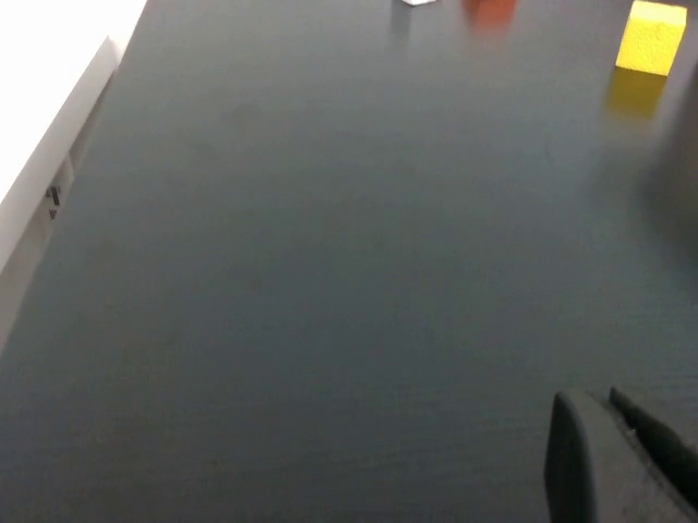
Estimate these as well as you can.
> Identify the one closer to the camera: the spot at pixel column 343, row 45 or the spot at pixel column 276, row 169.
The spot at pixel column 276, row 169.
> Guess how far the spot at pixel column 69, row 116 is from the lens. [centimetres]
54.7 cm.
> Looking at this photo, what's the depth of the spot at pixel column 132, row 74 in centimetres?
44.2 cm.
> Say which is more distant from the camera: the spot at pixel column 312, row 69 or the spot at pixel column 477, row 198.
The spot at pixel column 312, row 69.
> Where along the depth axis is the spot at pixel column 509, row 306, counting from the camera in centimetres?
27.9 cm.
